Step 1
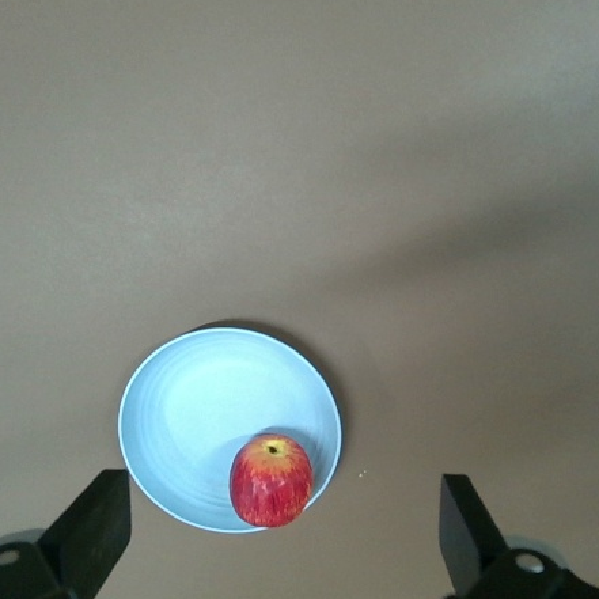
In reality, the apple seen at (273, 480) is 7 centimetres wide.
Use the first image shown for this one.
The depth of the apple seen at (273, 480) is 43 centimetres.
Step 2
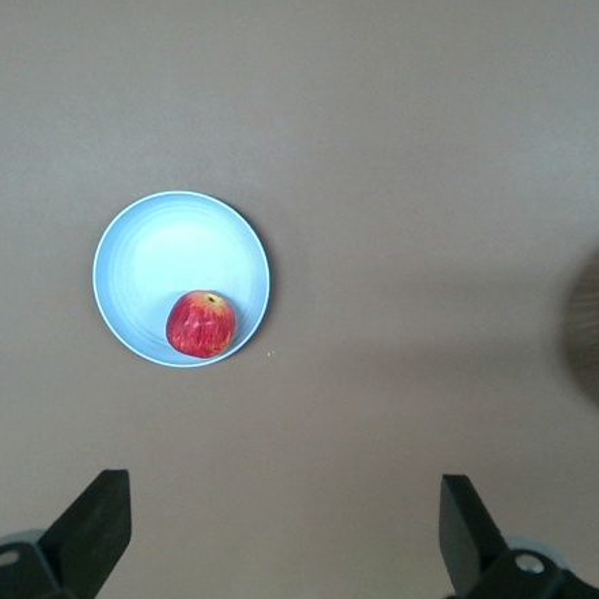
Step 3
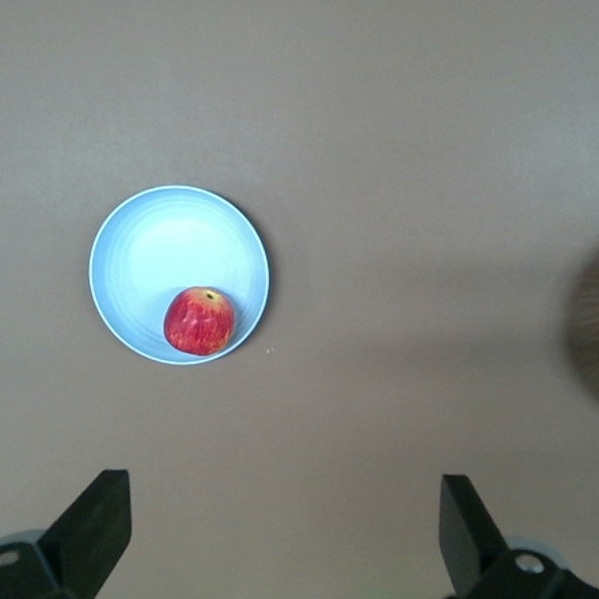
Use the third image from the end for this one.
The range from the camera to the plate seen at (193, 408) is 48 centimetres.
